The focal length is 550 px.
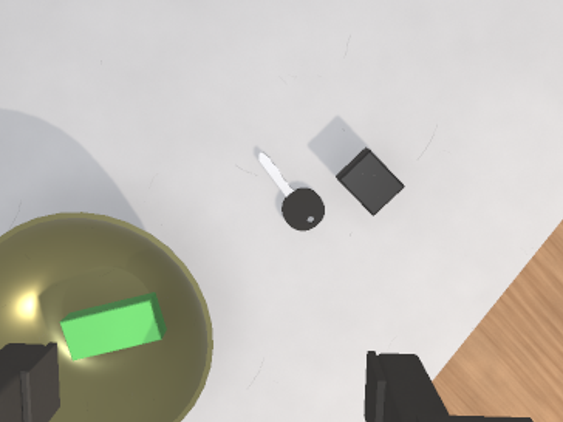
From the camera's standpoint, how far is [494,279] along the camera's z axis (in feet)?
1.105

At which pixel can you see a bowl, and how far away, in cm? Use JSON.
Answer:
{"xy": [78, 279], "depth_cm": 33.4}

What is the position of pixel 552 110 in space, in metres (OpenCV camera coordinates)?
(0.156, -0.058, 0.318)

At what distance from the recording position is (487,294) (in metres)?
0.339

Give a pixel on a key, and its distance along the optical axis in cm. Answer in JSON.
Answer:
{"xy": [296, 200], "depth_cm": 32.5}

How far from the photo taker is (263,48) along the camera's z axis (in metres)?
0.312

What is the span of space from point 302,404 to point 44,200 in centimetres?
20.3

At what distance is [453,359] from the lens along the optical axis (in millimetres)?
348

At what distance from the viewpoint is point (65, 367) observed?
13.36 inches

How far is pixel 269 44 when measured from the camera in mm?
311

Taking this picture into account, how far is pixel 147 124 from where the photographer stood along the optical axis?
321 mm

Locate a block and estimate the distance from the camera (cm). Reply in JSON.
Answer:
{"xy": [370, 181], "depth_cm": 30.9}

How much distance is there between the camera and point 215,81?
316 mm

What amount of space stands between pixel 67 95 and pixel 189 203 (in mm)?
94

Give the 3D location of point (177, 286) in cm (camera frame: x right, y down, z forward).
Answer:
(-6.1, 4.4, 32.4)

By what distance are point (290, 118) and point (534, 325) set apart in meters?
0.197
